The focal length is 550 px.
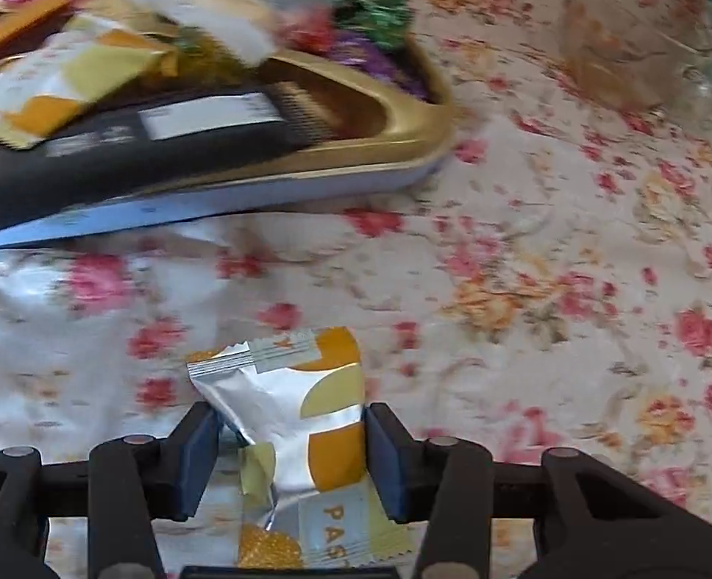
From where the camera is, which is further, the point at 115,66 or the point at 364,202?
the point at 364,202

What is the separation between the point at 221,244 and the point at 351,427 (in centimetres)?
9.7

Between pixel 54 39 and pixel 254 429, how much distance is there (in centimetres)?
16.6

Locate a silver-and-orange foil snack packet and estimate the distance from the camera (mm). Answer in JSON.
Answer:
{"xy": [293, 410], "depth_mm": 124}

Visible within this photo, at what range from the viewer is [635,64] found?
31.2 centimetres

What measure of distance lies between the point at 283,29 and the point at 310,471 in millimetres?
173

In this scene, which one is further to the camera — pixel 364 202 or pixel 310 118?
pixel 364 202

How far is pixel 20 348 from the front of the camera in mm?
160

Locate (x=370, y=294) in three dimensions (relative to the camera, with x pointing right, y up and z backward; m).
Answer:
(0.005, -0.002, -0.199)

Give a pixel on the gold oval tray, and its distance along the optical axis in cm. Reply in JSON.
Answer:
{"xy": [359, 161], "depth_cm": 19.4}

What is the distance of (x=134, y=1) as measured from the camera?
19.5cm

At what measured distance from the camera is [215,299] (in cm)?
18.6

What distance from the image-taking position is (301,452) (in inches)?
4.91

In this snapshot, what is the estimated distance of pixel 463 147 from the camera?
240 mm

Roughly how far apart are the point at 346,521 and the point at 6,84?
0.18 metres

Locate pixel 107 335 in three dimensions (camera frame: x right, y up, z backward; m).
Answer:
(-0.083, -0.016, -0.170)

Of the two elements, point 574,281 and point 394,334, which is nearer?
point 394,334

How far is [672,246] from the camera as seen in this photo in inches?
10.00

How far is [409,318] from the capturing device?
0.20 metres
